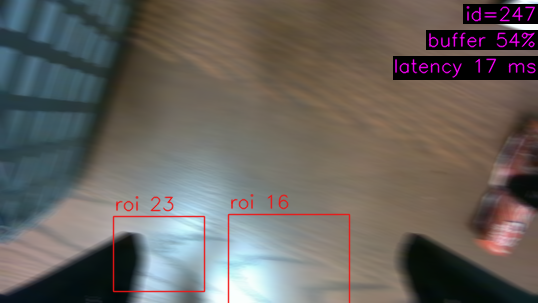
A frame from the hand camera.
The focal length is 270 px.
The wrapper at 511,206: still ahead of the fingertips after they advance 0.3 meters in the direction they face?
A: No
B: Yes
A: No
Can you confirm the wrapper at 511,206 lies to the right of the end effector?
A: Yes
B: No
A: Yes
